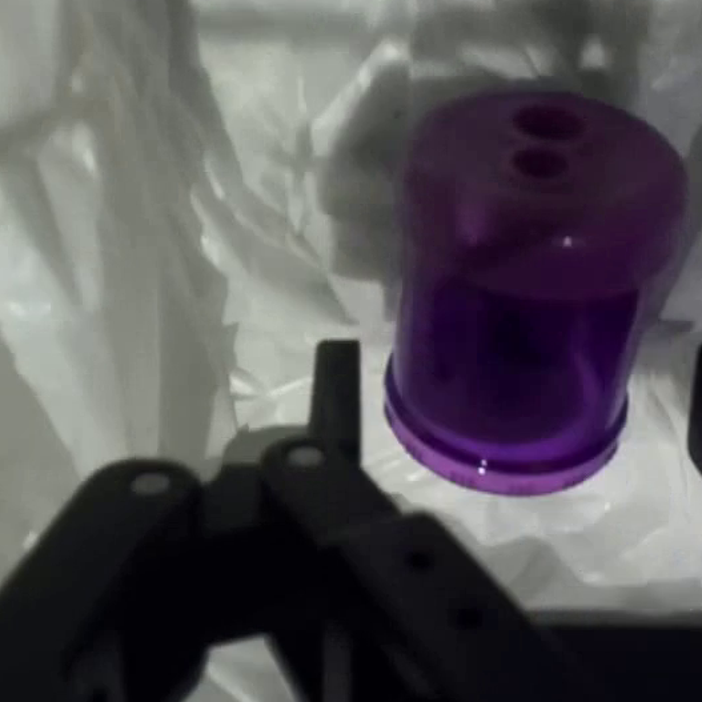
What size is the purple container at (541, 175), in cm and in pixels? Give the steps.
Real span ≈ 7.0 cm
Edge pixels: (480, 490), (564, 94)
Span in the image = √((564 - 480)² + (490 - 94)²) = 405 px
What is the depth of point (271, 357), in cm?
20.9
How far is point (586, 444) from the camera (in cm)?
17.4
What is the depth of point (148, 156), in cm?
17.0
